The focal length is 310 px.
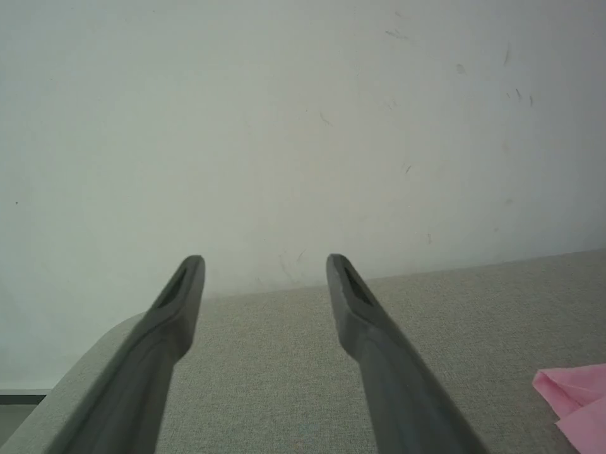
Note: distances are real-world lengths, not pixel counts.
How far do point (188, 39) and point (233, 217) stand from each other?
0.975 ft

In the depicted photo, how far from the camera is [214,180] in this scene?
1.731 ft

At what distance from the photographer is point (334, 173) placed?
521 mm

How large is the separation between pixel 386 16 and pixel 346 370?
449 mm

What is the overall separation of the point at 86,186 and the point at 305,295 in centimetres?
43.7

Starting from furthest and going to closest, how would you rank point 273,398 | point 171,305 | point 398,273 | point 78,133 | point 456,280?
point 398,273, point 78,133, point 456,280, point 273,398, point 171,305

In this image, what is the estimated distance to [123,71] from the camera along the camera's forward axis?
448 millimetres

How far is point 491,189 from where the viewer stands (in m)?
0.532

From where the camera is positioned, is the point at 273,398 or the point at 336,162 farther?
the point at 336,162

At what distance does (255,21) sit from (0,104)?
45.9cm

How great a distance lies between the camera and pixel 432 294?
38.6 centimetres

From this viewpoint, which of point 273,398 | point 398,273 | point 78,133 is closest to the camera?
point 273,398

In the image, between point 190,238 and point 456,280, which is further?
point 190,238

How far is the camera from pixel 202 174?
52.2 centimetres

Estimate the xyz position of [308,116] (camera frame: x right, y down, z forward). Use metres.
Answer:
(0.010, -0.173, 0.479)

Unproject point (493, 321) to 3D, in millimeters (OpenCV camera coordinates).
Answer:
(189, 94, 319)

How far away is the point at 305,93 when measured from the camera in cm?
46.4

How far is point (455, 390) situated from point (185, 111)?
496 mm

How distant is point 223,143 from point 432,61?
0.336 m

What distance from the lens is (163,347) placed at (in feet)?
0.239

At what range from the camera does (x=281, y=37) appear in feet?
1.415

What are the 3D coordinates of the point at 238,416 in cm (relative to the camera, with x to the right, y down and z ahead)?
(-5.8, 17.1, 27.5)

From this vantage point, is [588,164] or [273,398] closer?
[273,398]
